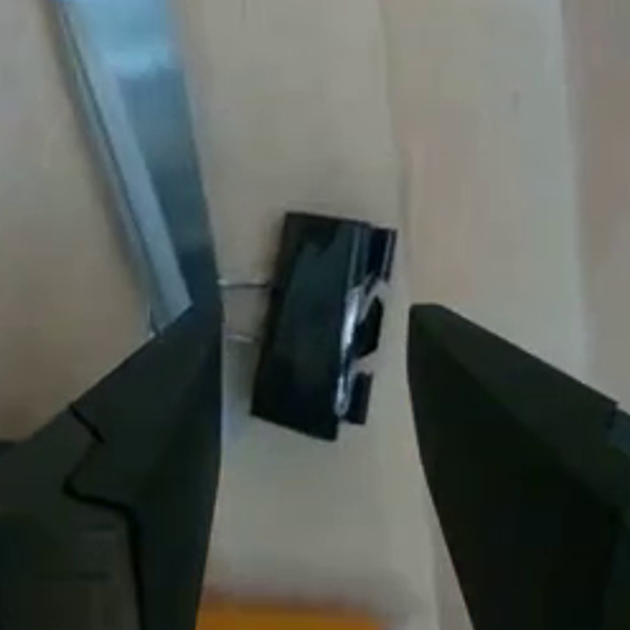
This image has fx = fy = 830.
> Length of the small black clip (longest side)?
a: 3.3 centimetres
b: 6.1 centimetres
a
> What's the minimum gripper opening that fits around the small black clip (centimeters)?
1.9 centimetres
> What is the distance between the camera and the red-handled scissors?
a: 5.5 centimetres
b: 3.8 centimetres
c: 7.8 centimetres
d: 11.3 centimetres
d
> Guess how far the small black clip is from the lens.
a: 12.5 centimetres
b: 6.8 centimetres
a
